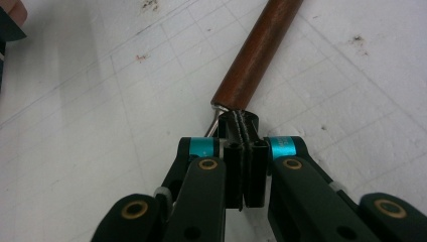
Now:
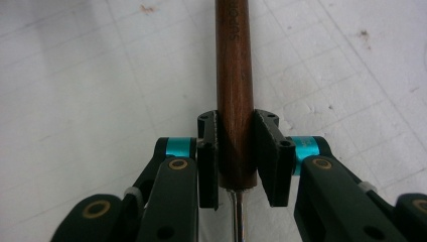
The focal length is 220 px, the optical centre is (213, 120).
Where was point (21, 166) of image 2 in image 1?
[35, 210]
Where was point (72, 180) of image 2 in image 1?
[69, 223]
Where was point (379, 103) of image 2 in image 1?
[387, 116]
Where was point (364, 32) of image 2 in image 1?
[357, 38]
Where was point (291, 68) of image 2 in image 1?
[274, 89]
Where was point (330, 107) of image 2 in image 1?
[323, 127]
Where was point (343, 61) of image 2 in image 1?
[335, 73]
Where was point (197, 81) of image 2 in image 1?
[180, 116]
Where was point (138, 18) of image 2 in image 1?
[133, 67]
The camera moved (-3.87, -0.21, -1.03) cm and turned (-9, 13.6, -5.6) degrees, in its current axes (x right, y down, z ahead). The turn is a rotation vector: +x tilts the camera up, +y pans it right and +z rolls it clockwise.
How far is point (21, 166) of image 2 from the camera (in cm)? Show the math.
Same point in image 1: (35, 210)
Lens distortion: small
With the camera's turn undone = (35, 210) rotated by (9, -13.6, 5.6) degrees = (-69, 166)
Shift in x = -69 - 21 = -90 px
Pixels from centre = -69 - 213 = -282 px
Depth = (focal length * move right - pixels from centre * move ahead) / shift = (220 * (-3.87) - (-282) * (-1.03)) / (-90) = (-851.4 - 290.46) / (-90) = -1141.86 / (-90) = 12.7 cm
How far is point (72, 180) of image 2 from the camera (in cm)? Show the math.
Same point in image 1: (69, 223)
Lens distortion: small
With the camera's turn undone = (69, 223) rotated by (9, -13.6, 5.6) degrees = (-18, 182)
Shift in x = -18 - 72 = -90 px
Pixels from centre = -18 - 213 = -231 px
Depth = (focal length * move right - pixels from centre * move ahead) / shift = (220 * (-3.87) - (-231) * (-1.03)) / (-90) = (-851.4 - 237.93) / (-90) = -1089.33 / (-90) = 12.1 cm
